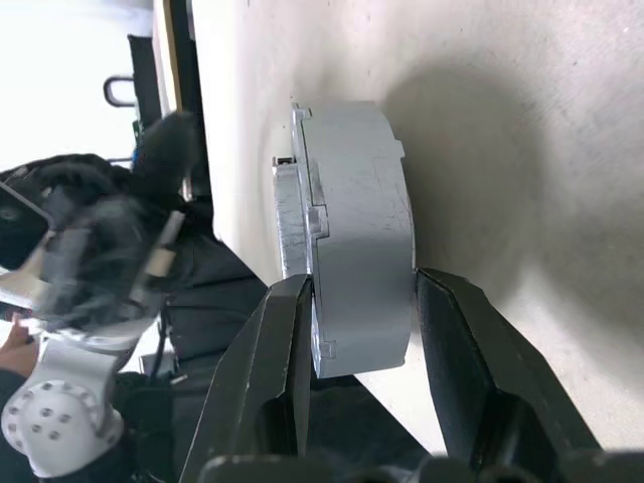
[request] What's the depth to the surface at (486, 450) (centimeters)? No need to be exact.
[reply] 7 centimeters
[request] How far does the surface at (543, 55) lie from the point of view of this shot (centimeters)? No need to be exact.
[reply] 8 centimeters
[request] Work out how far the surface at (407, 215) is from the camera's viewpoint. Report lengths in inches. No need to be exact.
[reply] 4 inches
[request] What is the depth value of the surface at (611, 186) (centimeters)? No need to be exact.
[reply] 7 centimeters
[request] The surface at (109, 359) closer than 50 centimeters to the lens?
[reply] yes
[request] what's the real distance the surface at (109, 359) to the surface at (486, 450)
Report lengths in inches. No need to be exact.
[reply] 10 inches
